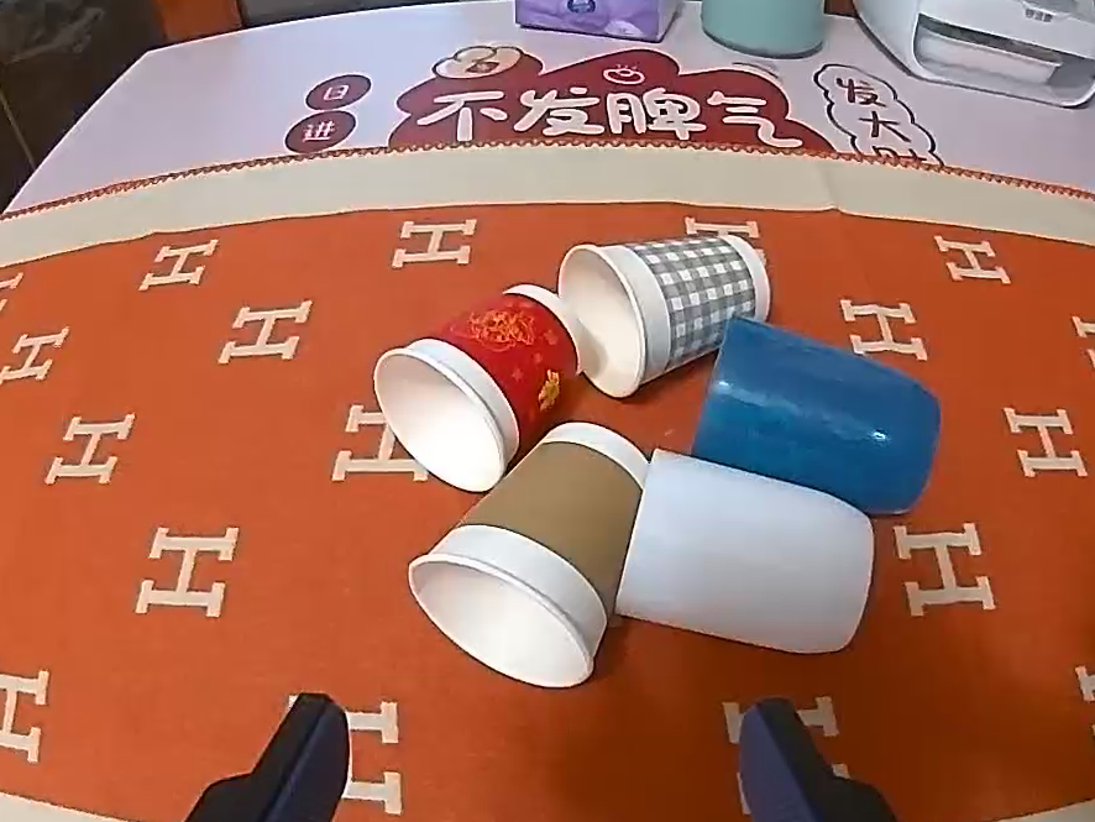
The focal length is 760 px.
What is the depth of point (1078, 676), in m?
0.286
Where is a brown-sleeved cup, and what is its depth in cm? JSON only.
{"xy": [520, 580], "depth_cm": 24.7}
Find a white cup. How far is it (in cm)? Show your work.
Pixel: (748, 558)
Opposite edges: (732, 640), (768, 478)
Apparent size = √((768 - 732)² + (640 - 478)²) = 166 px
True size ≈ 6.2 cm
Depth = focal length · true size / apparent size = 760 · 6.2 / 166 = 28.4 cm
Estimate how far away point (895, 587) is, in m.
0.315
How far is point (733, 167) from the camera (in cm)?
48.1
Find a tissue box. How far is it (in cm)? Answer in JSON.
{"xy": [638, 5], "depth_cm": 56.7}
